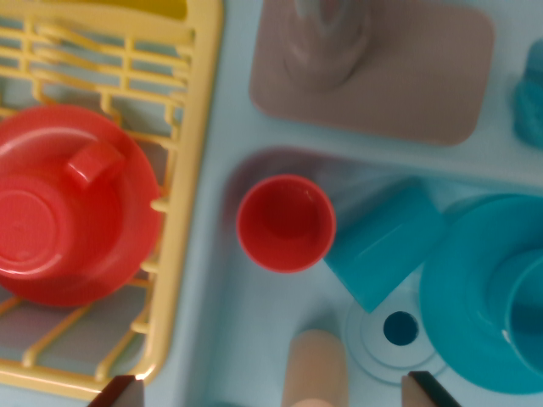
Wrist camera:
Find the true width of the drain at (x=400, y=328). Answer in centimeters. 1.8 cm
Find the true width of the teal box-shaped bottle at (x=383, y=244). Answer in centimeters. 3.4 cm
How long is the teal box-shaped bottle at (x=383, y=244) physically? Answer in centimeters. 5.7 cm
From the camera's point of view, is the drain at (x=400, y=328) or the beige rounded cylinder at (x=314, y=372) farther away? the drain
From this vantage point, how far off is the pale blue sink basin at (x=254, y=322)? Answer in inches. 10.8 in
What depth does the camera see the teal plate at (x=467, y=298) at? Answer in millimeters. 261 mm
